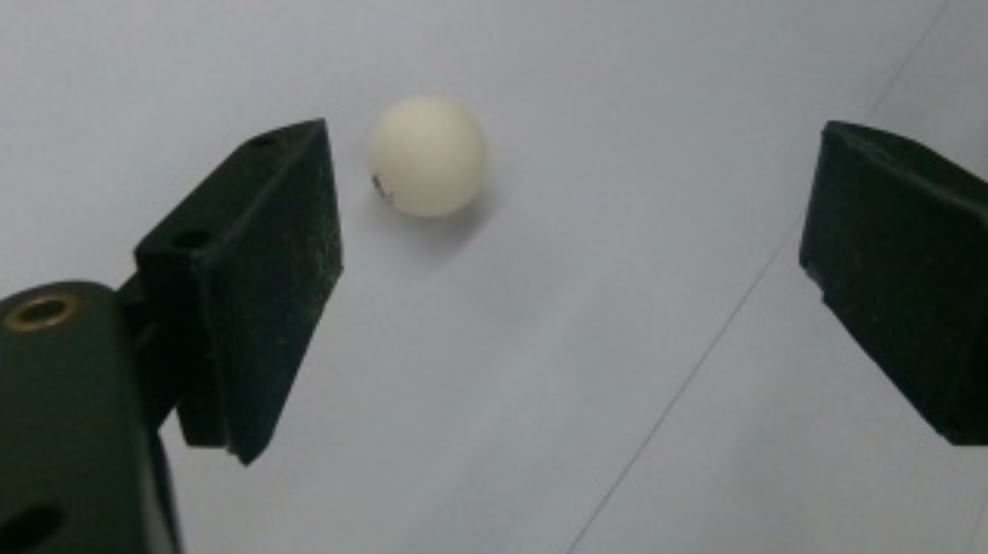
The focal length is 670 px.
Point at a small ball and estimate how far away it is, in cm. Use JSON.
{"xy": [425, 156], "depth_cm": 20.8}
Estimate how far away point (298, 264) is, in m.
0.09
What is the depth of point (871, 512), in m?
0.20
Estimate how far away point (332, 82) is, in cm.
26.6
